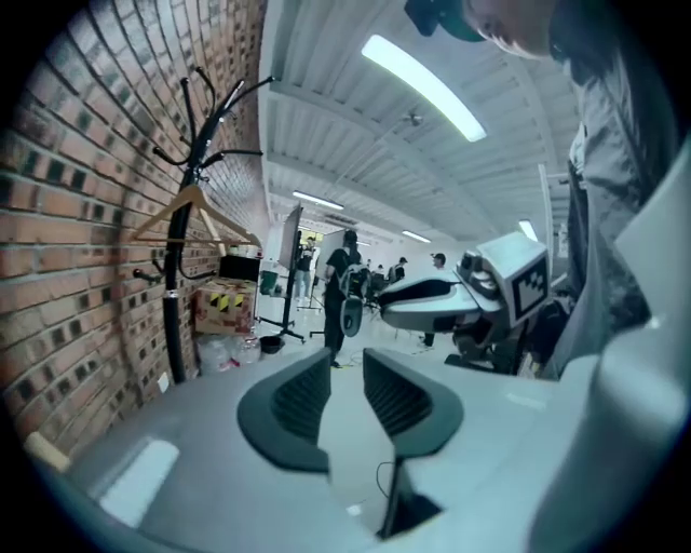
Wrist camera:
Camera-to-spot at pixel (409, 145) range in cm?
172
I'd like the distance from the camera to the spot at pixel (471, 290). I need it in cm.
15
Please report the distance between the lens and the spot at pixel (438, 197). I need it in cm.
282
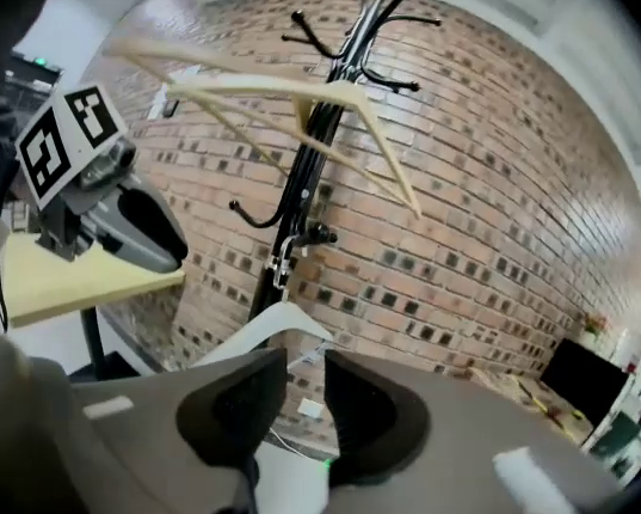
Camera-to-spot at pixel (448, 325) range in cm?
50
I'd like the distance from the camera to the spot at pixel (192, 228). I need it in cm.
59
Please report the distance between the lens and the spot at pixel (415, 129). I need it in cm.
46
